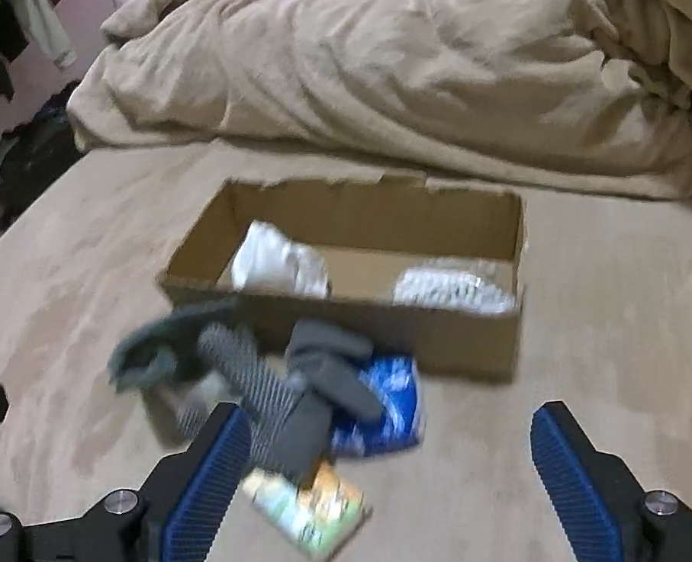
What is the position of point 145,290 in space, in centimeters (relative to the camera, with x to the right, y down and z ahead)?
(-19.2, 0.8, 42.0)

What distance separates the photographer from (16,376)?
37.4 centimetres

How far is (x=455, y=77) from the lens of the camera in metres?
0.410

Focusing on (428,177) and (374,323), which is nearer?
(374,323)

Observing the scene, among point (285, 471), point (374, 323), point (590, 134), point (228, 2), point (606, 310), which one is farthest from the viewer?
point (228, 2)

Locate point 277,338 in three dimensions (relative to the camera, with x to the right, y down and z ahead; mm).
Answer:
(-49, 40, 327)

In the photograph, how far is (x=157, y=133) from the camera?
0.661m

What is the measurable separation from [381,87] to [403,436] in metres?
0.352

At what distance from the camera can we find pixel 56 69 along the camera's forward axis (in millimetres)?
1480

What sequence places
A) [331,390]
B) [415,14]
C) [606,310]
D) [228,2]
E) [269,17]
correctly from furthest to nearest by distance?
[228,2] > [269,17] > [415,14] > [606,310] > [331,390]

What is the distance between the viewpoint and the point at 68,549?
0.216ft

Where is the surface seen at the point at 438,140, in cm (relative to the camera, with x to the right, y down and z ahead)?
(9.3, -14.5, 46.2)

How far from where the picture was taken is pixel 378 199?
366mm

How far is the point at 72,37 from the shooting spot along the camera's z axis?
1.467m

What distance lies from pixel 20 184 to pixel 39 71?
0.549m

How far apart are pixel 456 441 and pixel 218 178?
1.372 feet

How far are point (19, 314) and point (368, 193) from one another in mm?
405

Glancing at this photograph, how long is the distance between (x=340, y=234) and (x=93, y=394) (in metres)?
0.252

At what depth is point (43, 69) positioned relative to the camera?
1426mm

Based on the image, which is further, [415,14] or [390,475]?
[415,14]

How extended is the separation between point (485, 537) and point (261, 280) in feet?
0.687

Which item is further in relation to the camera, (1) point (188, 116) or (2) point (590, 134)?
(1) point (188, 116)

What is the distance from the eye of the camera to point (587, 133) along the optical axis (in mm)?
391
